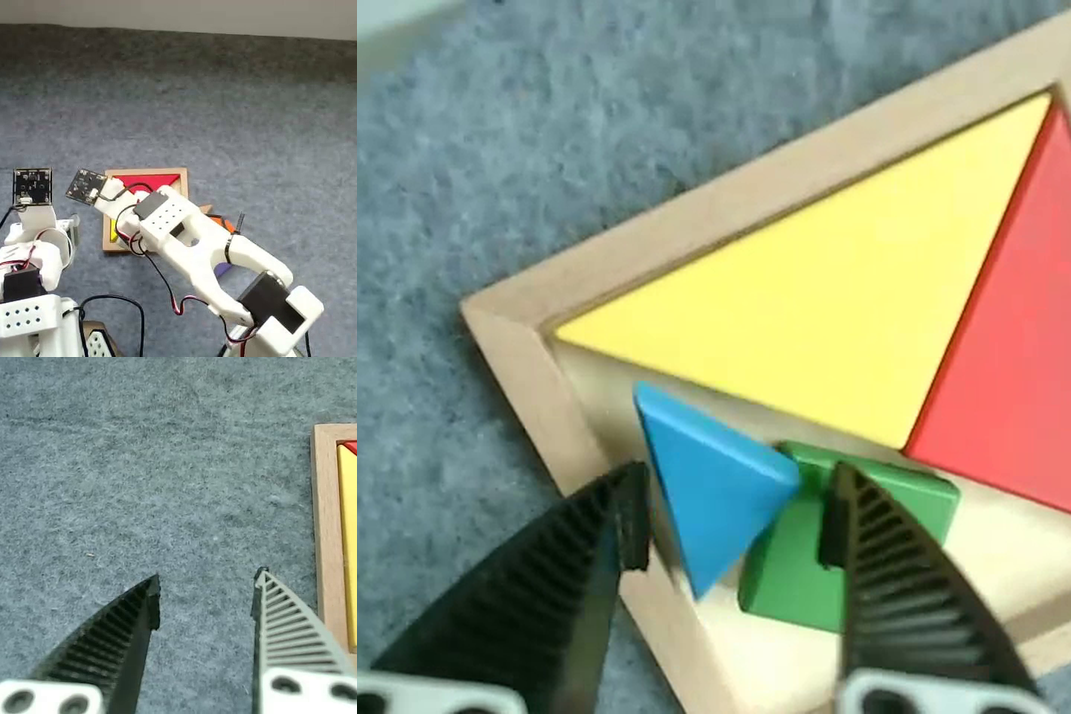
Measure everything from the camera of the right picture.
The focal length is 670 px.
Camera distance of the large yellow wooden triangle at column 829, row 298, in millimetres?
Around 122 millimetres.
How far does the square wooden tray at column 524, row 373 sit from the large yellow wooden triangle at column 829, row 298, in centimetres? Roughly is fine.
Around 6 centimetres.
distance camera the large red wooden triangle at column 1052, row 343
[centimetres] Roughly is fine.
Around 13 centimetres.
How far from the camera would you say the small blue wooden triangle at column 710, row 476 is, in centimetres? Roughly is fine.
Around 12 centimetres.
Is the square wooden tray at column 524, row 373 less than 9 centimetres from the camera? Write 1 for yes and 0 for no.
0
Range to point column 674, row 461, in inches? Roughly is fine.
Around 5 inches.
